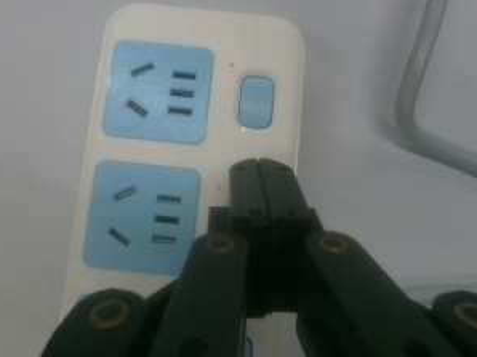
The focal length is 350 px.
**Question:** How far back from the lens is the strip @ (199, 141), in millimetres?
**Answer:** About 115 millimetres.

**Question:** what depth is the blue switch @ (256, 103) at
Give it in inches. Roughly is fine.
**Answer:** About 5 inches.

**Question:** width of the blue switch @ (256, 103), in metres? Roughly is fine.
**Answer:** About 0.01 metres.

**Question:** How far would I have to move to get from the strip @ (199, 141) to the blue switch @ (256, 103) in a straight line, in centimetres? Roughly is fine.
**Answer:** About 2 centimetres.

